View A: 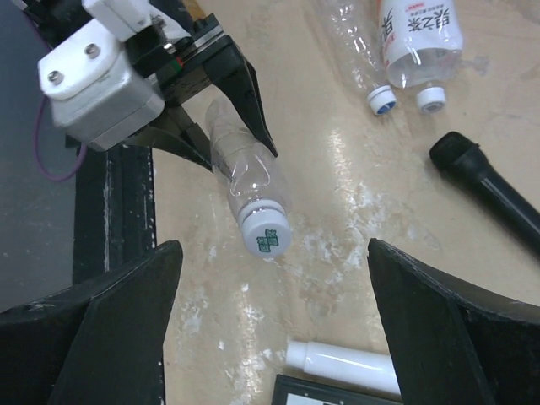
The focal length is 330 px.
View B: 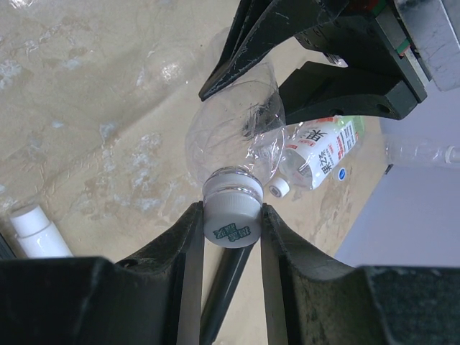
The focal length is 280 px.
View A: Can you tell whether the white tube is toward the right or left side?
right

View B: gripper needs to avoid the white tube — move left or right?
right

